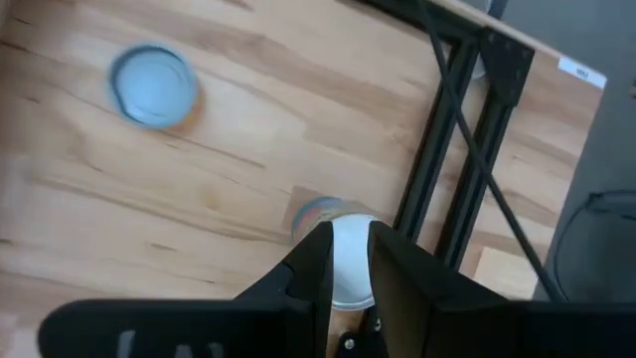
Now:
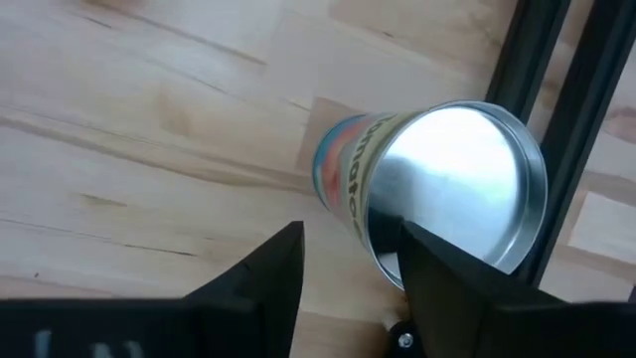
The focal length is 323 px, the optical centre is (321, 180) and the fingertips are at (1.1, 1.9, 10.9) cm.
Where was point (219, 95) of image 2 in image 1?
[237, 186]
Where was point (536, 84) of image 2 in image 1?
[434, 178]
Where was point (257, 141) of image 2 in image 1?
[258, 213]
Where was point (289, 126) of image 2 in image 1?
[278, 204]
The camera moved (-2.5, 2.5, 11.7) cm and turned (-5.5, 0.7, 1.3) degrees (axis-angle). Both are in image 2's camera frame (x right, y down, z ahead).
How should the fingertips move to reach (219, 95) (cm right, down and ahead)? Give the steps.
Same point in image 1: (237, 186)
Lens distortion: small
Without the rotation = (237, 186) rotated by (5.5, -0.7, -1.3) degrees = (232, 157)
Parallax in y = 157 − 95 = 62 px
Pixels from centre = 157 − 180 = -23 px
Depth = (focal length × move down − pixels from centre × move ahead) ÷ parallax = (323 × 2.5 − (-23) × 11.7) ÷ 62 = (807.5 − (-269.1)) ÷ 62 = 1076.6 ÷ 62 = 17.4 cm
Right of the camera = (x − centre x) × depth ÷ focal length = (219 − 321) × 17.4 ÷ 323 = -5.5 cm
Down from the camera = (y − centre y) × depth ÷ focal length = (95 − 180) × 17.4 ÷ 323 = -4.6 cm
Offset = (right, down, depth) − fingertips = (-5.5, -4.6, 17.4) − (1.1, 1.9, 10.9) = (-6.6, -6.5, 6.5) cm
Is that point where the fingertips would close? no
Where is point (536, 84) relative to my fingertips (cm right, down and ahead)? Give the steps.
Same point in image 1: (434, 178)
Lens distortion: small
Without the rotation = (434, 178) rotated by (5.5, -0.7, -1.3) degrees = (430, 144)
Parallax in x = 430 − 536 = -106 px
Pixels from centre = 430 − 321 = 109 px
Depth = (focal length × move right − pixels from centre × move ahead) ÷ parallax = (323 × (-2.5) − 109 × 11.7) ÷ (-106) = (-807.5 − 1275.3) ÷ (-106) = -2082.8 ÷ (-106) = 19.6 cm
Right of the camera = (x − centre x) × depth ÷ focal length = (536 − 321) × 19.6 ÷ 323 = 13.0 cm
Down from the camera = (y − centre y) × depth ÷ focal length = (84 − 180) × 19.6 ÷ 323 = -5.8 cm
Offset = (right, down, depth) − fingertips = (13.0, -5.8, 19.6) − (1.1, 1.9, 10.9) = (11.9, -7.7, 8.7) cm
Is that point where the fingertips would close? no
